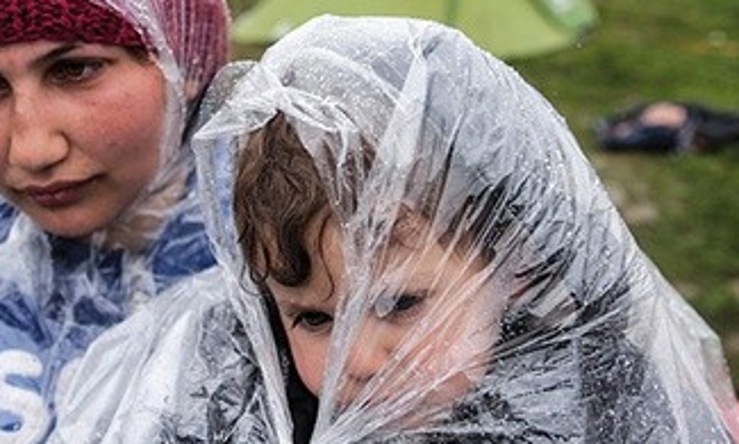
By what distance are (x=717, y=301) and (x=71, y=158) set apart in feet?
10.6

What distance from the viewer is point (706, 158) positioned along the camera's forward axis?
509cm

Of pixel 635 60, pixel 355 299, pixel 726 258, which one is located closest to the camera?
pixel 355 299

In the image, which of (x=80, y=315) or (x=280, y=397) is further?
(x=80, y=315)

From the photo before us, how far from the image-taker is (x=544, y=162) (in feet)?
2.96

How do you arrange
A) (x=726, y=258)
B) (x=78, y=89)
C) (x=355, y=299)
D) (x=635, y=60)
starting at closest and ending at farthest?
(x=355, y=299) < (x=78, y=89) < (x=726, y=258) < (x=635, y=60)

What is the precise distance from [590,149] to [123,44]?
14.9 ft

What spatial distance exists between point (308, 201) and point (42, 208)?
45 cm

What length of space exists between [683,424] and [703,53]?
6752 mm

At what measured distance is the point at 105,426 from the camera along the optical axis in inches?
38.8

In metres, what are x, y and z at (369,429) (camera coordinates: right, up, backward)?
(0.00, -0.21, -0.88)

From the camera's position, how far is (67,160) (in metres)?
1.07

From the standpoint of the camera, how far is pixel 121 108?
109 centimetres

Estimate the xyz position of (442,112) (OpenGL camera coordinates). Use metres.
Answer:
(0.07, 0.11, -0.86)

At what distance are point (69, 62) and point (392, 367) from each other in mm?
565

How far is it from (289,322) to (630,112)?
4.95 metres

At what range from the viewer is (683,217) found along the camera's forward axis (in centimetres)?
449

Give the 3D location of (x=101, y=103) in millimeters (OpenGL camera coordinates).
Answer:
(-344, 152, -1070)

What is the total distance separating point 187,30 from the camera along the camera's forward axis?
47.9 inches

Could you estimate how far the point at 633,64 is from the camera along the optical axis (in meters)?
6.83

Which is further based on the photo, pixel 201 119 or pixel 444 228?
pixel 201 119

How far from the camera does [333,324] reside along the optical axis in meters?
0.92

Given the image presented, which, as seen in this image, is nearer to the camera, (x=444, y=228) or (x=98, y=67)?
(x=444, y=228)
